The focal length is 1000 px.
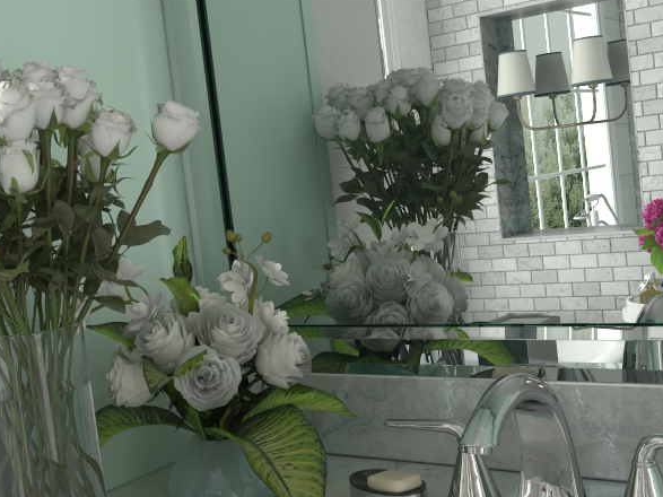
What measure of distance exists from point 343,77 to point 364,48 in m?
0.06

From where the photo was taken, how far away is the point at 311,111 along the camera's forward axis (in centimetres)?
157

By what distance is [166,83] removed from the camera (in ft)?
5.58

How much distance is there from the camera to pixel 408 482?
51.1 inches

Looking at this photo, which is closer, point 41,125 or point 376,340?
point 41,125

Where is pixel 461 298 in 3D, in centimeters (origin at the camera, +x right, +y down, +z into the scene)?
(19, 7, 147)

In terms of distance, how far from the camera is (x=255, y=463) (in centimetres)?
125

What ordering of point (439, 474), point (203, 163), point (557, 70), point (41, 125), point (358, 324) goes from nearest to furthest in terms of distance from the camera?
point (41, 125) → point (557, 70) → point (439, 474) → point (358, 324) → point (203, 163)

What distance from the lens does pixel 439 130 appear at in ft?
4.76

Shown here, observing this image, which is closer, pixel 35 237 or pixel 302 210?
pixel 35 237

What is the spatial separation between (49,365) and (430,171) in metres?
0.61

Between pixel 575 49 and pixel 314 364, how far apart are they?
631 mm

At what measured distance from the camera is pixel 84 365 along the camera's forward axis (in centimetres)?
123

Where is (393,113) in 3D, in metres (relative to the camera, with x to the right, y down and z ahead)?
(0.09, -0.20, 1.49)

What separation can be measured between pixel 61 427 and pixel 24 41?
0.60 metres

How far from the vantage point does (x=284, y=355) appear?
1365mm

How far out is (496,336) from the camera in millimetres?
1426

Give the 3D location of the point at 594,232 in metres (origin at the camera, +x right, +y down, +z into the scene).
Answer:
(0.34, -0.02, 1.34)

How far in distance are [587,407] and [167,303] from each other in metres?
0.70

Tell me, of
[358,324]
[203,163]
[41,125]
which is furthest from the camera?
[203,163]

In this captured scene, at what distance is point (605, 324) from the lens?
135 centimetres

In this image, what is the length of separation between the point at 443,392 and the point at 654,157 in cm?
45

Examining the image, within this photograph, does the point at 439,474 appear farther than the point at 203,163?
No
